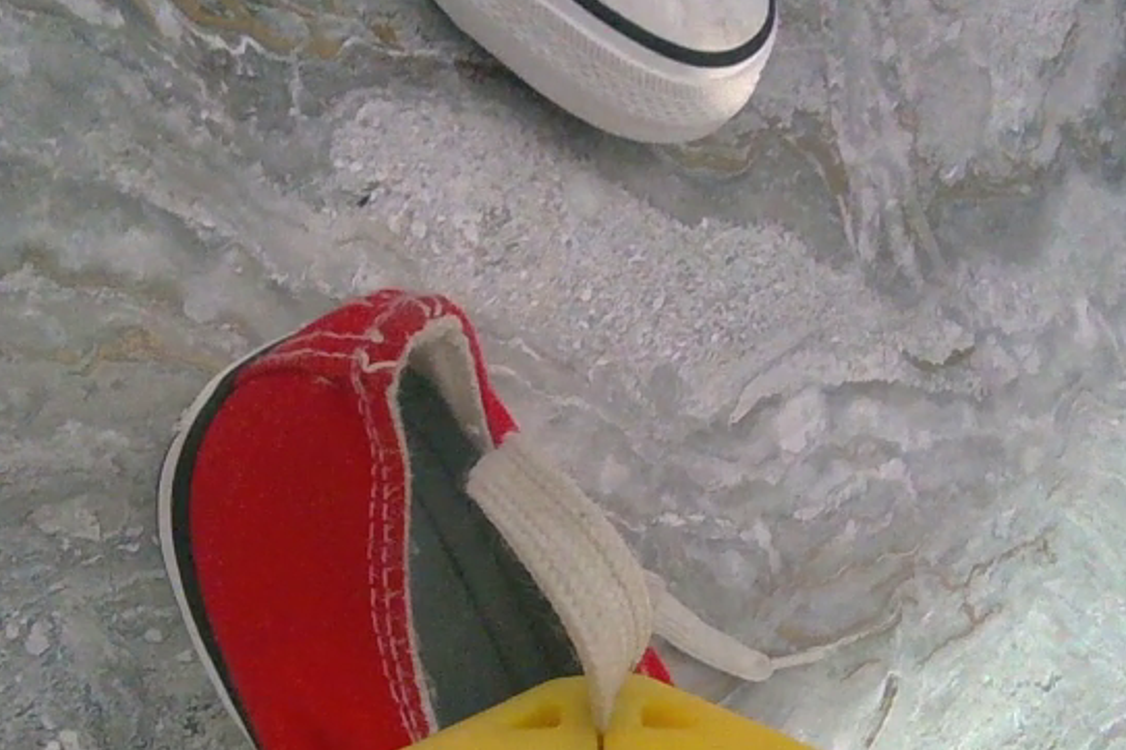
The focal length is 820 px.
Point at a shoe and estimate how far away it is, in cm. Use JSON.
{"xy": [637, 21], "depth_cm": 17.5}
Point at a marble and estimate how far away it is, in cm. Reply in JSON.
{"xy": [876, 351], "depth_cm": 26.3}
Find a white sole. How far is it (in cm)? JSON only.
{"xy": [633, 92], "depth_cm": 18.4}
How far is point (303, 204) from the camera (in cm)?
17.4
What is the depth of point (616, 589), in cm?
8.7
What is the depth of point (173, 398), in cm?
15.7
